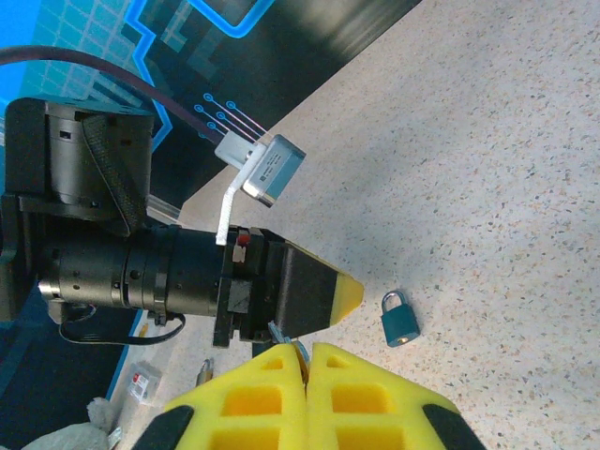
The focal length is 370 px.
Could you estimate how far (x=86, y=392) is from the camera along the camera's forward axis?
2.488 ft

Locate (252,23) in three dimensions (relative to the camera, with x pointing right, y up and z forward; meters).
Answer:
(-0.073, 0.309, 0.549)

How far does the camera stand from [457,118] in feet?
1.10

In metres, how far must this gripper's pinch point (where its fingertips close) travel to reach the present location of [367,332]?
0.22

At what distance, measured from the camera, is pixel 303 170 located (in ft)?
1.72

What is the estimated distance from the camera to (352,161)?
43.5 centimetres

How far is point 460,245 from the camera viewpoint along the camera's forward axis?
271 millimetres

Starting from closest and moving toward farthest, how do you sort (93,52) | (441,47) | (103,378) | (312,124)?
(441,47), (312,124), (93,52), (103,378)

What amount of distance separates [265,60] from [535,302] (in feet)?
1.75

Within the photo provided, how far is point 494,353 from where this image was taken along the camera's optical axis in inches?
8.62

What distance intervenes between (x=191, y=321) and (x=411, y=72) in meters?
0.47

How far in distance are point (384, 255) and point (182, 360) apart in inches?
14.86

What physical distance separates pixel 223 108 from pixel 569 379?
0.65 metres

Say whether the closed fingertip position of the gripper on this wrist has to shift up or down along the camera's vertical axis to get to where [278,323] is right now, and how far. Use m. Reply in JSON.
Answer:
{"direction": "down", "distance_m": 0.023}

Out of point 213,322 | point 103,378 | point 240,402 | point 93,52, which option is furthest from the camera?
point 103,378

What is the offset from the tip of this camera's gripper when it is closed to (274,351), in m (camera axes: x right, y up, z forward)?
(-0.008, 0.006, -0.007)

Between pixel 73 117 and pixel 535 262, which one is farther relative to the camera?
pixel 535 262

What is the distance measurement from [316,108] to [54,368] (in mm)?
724

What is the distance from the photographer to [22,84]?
2.333 feet

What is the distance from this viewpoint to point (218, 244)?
228 millimetres

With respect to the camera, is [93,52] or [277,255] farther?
[93,52]

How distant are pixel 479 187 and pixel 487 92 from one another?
0.10m

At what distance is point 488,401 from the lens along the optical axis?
0.687 ft

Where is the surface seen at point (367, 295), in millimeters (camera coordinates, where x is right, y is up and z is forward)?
(57, -58, 320)

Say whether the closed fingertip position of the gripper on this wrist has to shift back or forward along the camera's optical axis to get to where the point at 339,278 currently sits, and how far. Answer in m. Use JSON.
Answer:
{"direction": "forward", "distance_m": 0.136}

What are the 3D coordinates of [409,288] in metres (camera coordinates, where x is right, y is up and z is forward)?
(0.085, -0.047, 0.290)

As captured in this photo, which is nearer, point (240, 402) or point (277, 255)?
point (240, 402)
